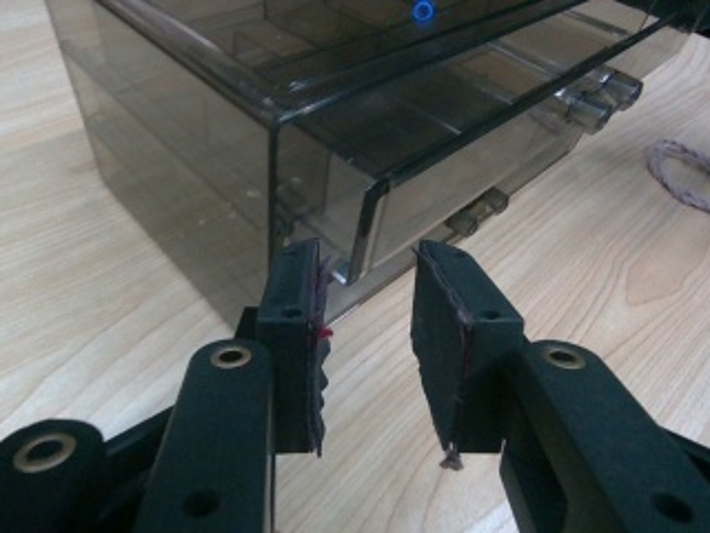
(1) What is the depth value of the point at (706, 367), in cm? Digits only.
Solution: 21.1
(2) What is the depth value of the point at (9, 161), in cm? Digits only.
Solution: 22.5
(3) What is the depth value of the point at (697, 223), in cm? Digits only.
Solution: 27.7
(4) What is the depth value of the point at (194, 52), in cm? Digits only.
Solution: 11.3
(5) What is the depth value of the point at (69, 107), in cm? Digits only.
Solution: 25.8
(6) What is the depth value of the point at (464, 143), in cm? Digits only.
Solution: 12.7
